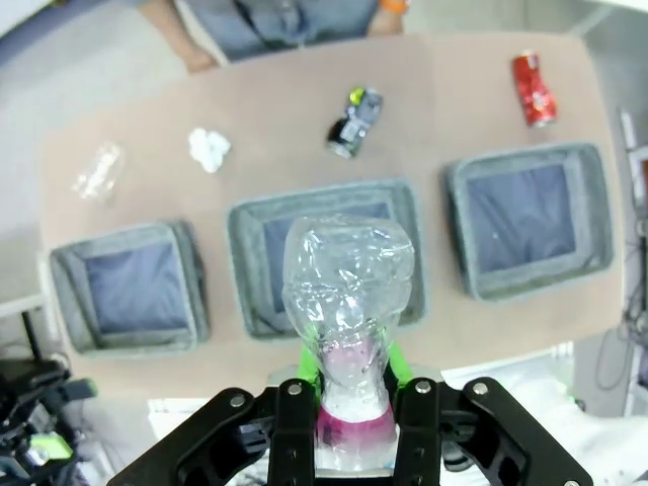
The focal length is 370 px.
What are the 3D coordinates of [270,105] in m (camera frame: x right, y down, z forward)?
(-0.086, -0.246, 0.597)

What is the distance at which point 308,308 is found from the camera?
125 mm

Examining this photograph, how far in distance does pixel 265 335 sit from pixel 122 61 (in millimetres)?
1639

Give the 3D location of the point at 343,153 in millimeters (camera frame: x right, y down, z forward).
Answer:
(35, -154, 577)

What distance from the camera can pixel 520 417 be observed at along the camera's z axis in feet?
0.281

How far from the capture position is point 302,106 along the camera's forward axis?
59.3 centimetres

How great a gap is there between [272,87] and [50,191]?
52.3 cm

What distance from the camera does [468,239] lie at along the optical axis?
1.666 ft

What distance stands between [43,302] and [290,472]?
210.1cm

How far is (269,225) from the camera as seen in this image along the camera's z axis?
61.0 cm

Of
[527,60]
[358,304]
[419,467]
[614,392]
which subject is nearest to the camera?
[419,467]

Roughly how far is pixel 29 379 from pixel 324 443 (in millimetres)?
397

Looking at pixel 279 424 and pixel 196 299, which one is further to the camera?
pixel 196 299

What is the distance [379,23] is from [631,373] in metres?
2.093

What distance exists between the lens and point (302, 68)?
0.587 metres

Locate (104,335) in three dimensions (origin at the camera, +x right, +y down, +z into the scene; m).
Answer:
(-0.437, 0.171, 0.652)

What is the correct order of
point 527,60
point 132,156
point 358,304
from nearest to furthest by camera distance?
1. point 358,304
2. point 527,60
3. point 132,156

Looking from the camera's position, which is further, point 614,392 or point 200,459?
point 614,392

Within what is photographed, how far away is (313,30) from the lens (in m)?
0.584

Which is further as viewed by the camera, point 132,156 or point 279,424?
point 132,156

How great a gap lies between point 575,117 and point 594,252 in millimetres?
254

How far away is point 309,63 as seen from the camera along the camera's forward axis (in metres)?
0.585

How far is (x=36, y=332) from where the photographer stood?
1606mm
